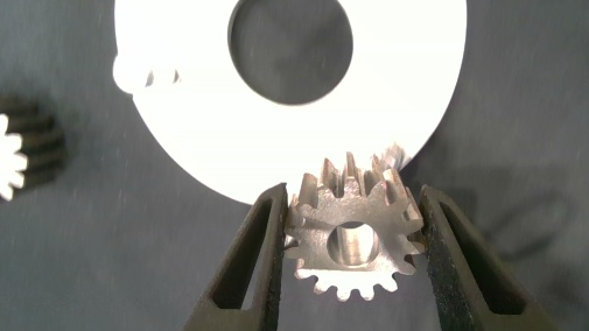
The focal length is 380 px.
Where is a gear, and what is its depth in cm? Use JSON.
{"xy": [376, 227], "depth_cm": 11.0}
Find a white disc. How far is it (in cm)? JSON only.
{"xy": [246, 141], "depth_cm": 16.2}
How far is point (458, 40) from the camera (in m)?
0.148
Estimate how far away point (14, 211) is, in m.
0.179
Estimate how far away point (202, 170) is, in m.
0.167
